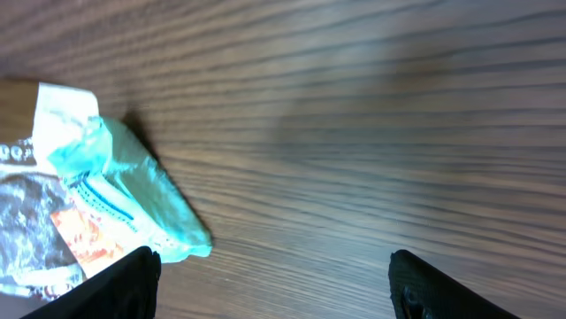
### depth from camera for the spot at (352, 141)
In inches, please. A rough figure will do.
About 6 in

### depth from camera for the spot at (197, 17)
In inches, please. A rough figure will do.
About 6 in

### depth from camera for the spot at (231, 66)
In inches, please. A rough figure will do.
About 6 in

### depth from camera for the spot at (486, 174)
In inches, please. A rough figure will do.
About 5 in

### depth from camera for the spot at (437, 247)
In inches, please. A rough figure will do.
About 6 in

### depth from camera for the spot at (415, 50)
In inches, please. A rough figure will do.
About 5 in

